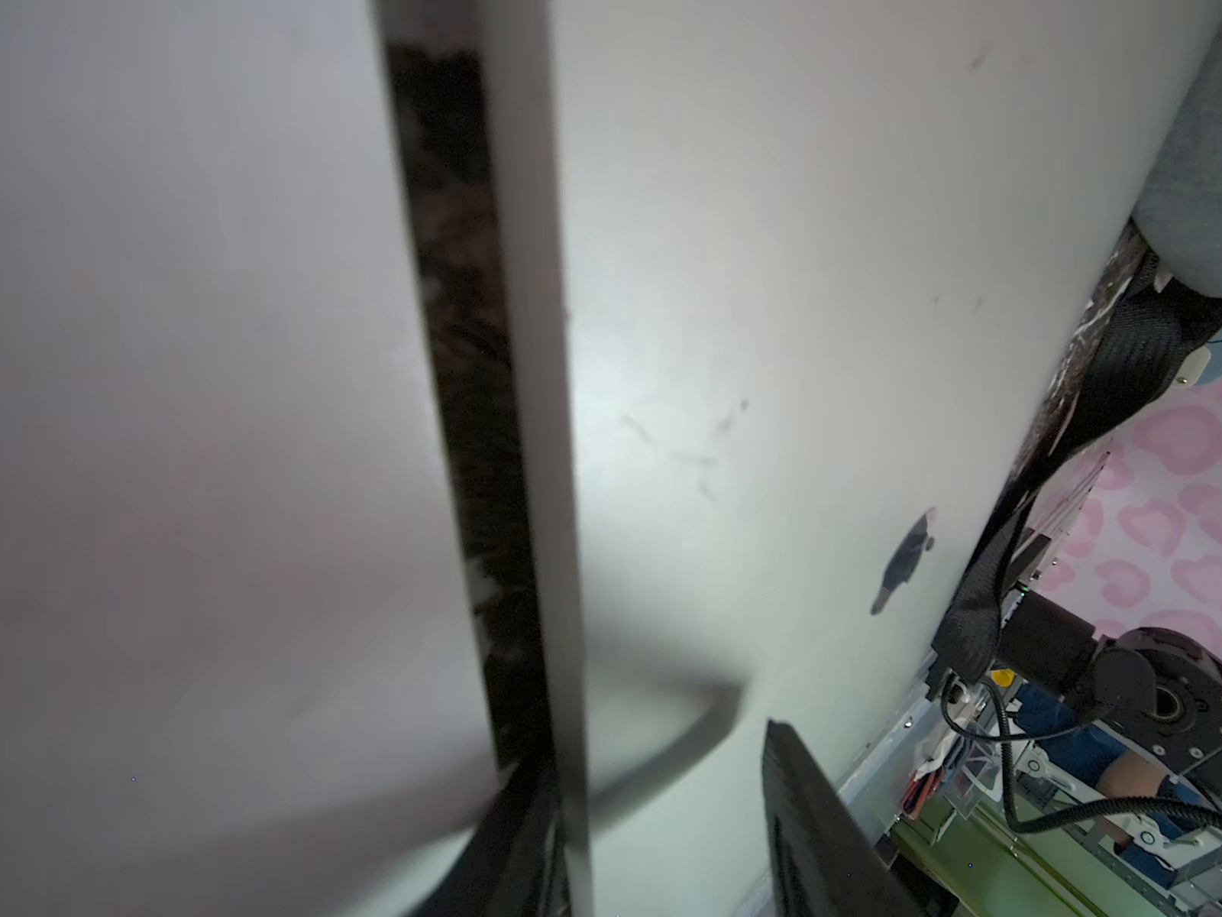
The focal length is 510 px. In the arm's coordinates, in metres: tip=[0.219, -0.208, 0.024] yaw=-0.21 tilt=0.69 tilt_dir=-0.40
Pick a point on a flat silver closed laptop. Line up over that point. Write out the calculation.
Flat silver closed laptop: pixel (782, 318)
Where the gripper would land: (662, 742)
Gap right in the picture ≈ 0.015 m
Gap up in the picture ≈ 0.074 m
Picture right, in the arm's axes = (cos(yaw), sin(yaw)) = (cos(-0.21), sin(-0.21)) = (0.978, -0.208)
Picture up, in the arm's axes = (-sin(yaw), cos(yaw)) = (0.208, 0.978)
Move = gap right · picture right + gap up · picture up = 0.015 · (0.978, -0.208) + 0.074 · (0.208, 0.978) = (0.030, 0.069) m
New position = tip + move = (0.219, -0.208) + (0.030, 0.069) = (0.249, -0.139) m
Distance to move = √(0.030² + 0.069²) = 0.075 m
Already lined up (within 0.02 m)? 0.075 ≥ 0.02, so no
